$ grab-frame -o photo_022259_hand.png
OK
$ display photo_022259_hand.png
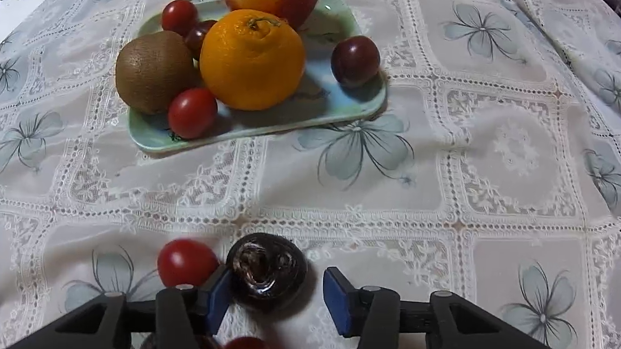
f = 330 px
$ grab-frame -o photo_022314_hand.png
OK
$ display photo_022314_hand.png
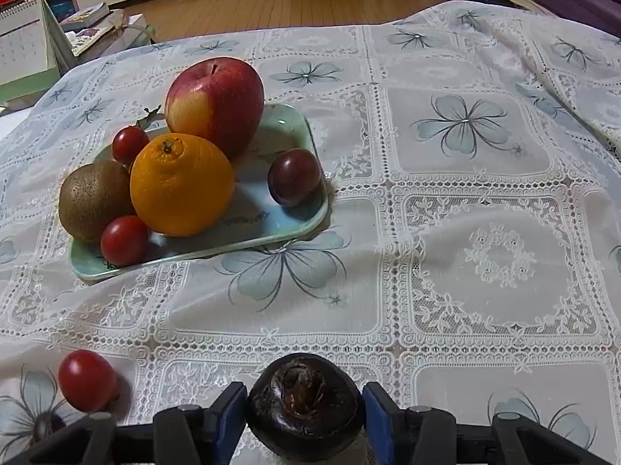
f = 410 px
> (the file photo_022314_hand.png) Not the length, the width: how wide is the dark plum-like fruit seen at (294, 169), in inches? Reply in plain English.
roughly 1.5 in
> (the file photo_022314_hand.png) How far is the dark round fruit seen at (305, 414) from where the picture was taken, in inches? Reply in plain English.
It's about 5.0 in away.
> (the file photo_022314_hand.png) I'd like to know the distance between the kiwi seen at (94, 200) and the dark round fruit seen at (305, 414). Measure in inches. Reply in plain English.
It's about 8.4 in.
